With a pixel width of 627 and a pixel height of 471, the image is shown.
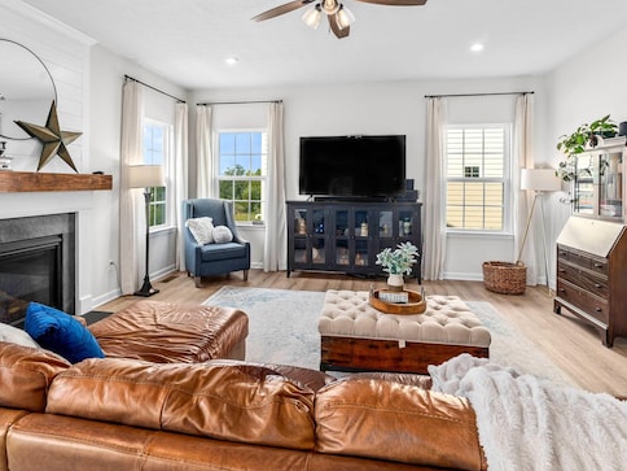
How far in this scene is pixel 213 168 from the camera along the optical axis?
5942 mm

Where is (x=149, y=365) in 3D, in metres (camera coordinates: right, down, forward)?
(-0.44, 0.34, 1.04)

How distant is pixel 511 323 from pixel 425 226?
201cm

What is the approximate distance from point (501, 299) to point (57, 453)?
15.1 ft

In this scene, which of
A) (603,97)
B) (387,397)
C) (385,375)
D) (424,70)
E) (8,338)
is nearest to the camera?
(387,397)

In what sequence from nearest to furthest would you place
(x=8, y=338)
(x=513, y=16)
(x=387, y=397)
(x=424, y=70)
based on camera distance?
(x=387, y=397)
(x=8, y=338)
(x=513, y=16)
(x=424, y=70)

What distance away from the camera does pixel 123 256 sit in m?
4.40

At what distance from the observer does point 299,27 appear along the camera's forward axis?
3.54 metres

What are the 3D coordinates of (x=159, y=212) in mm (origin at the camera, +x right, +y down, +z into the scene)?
(-2165, -331, 5436)

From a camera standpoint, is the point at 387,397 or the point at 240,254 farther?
the point at 240,254

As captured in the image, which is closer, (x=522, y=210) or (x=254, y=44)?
(x=254, y=44)

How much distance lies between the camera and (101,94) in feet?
13.2

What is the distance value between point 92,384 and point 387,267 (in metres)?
2.41

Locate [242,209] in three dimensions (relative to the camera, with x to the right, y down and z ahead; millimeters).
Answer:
(-1106, -408, 6061)

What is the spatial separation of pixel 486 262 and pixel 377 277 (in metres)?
1.40

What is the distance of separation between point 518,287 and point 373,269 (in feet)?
5.68

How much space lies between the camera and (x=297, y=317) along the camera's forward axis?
378 cm

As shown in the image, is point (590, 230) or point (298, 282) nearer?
point (590, 230)

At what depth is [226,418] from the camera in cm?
88

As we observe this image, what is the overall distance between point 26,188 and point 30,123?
592mm

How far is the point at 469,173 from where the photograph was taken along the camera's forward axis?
18.0 feet

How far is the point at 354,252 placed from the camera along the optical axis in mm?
5385

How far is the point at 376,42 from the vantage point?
3901 mm
